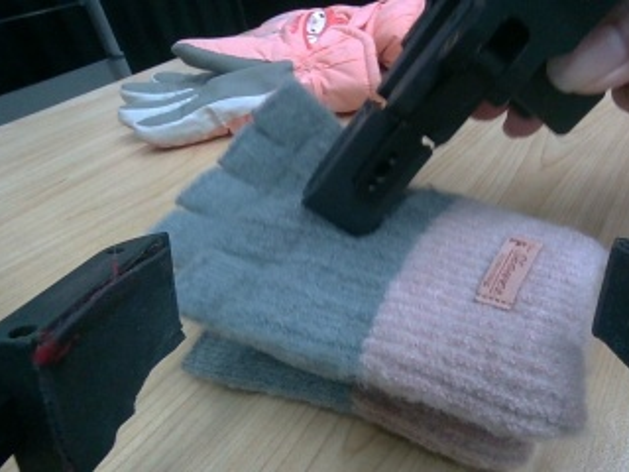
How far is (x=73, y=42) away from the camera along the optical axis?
4.704 ft

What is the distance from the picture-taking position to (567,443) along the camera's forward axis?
11.6 centimetres

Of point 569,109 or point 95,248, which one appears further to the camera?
point 95,248

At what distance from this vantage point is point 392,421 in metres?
0.123

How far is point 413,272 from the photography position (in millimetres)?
123

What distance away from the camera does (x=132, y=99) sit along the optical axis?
13.92 inches

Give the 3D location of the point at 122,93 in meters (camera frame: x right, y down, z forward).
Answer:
(-0.157, -0.117, 0.360)

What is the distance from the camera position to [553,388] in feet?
0.309

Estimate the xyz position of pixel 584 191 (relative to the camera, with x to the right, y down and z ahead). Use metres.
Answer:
(0.136, -0.022, 0.204)

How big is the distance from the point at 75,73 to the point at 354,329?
1.697 metres

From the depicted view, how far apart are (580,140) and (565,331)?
0.199 metres

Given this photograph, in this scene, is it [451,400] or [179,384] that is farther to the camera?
[179,384]

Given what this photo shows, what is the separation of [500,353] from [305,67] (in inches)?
10.30

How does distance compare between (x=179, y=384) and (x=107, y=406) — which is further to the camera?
(x=179, y=384)

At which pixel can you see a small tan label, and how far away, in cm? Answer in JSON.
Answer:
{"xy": [506, 272], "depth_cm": 11.6}

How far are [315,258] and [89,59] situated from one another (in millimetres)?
1650

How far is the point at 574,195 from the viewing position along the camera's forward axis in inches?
7.99

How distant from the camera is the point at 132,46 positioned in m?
1.477
